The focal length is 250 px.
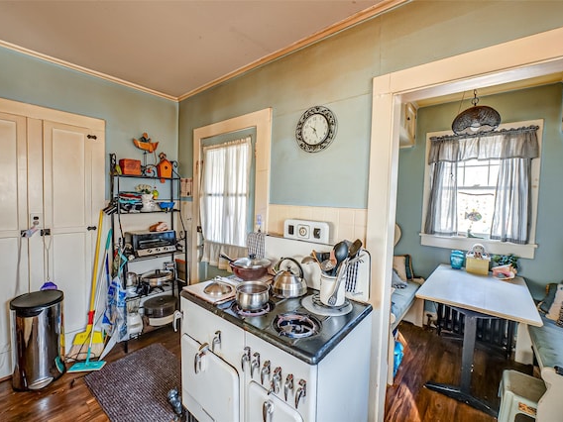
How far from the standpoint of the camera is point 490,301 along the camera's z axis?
1.96m

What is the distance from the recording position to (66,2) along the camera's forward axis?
57.0 inches

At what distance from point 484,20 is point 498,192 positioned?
221 centimetres

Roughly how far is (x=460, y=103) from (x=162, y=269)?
3.91m

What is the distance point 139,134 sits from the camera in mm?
2650

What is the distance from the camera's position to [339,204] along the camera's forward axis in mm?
1641

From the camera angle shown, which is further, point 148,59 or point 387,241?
point 148,59

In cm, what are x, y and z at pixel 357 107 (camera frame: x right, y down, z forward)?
(46, -63, 155)

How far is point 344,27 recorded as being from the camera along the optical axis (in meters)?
1.58

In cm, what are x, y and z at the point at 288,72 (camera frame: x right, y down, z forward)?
(5, -102, 187)

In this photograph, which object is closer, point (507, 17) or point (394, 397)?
point (507, 17)

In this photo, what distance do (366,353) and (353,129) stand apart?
1.31 metres

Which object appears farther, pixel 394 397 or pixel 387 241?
pixel 394 397

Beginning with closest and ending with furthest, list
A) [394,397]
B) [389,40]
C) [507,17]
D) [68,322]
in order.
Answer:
[507,17]
[389,40]
[394,397]
[68,322]

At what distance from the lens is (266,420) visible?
3.60 ft

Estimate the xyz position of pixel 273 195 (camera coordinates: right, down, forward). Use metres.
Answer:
(-0.07, -0.12, 2.01)

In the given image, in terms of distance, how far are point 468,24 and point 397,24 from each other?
0.34m

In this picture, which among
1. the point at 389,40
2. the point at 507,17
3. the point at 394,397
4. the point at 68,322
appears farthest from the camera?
the point at 68,322

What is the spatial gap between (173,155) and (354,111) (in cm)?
220

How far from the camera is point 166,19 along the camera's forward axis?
5.19 ft

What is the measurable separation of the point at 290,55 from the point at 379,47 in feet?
2.16

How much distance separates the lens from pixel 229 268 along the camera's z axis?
2350mm

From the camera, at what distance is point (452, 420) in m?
1.73
